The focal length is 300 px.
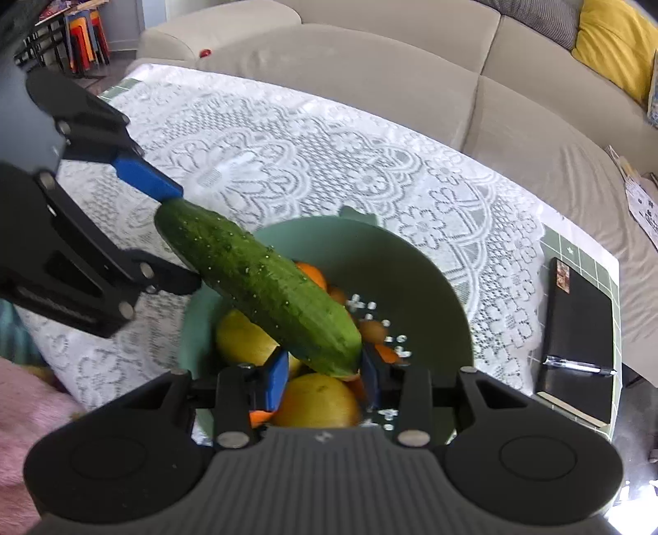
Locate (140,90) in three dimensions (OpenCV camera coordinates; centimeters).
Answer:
(-41.4, -42.2, 51.1)

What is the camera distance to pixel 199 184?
35.9 cm

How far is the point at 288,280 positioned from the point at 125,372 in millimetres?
210

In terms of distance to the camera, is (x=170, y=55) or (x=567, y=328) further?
(x=170, y=55)

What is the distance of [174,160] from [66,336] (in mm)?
278

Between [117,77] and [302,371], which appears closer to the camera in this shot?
[302,371]

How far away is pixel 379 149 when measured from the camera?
1.418 feet

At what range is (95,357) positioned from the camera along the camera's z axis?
0.764ft

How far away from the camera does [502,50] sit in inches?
28.65

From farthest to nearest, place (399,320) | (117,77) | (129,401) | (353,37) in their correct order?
(117,77)
(353,37)
(399,320)
(129,401)

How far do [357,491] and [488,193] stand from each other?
1.563 feet

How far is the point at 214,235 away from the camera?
0.16 m

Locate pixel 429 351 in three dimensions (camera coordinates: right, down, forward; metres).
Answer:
(0.084, 0.059, 0.233)

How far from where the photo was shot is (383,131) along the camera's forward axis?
0.47 metres

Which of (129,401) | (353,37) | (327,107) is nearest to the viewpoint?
(129,401)

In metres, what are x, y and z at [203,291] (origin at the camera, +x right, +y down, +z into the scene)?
(-0.083, 0.009, 0.201)

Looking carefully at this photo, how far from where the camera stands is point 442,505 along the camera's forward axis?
0.123ft

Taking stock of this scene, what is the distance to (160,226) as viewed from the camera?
175mm

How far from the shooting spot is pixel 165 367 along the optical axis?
0.24 metres

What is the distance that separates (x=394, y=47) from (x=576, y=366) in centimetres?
96.5

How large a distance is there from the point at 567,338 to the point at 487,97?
68.4 centimetres

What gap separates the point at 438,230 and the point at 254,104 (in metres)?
0.38

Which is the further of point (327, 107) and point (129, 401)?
point (327, 107)
